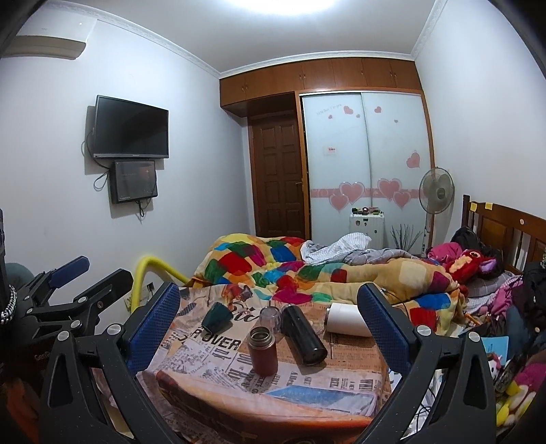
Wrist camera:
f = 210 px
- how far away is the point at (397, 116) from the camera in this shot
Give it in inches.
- It's roughly 71.2 in from the lens.
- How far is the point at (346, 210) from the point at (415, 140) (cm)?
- 120.2 cm
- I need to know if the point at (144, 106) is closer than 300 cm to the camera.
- yep
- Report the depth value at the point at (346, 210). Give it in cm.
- The camera is 227.4 cm from the point at (346, 210).
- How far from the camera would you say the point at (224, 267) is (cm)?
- I'd say 106.2 cm.
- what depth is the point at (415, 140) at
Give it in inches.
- 70.6 in or so.
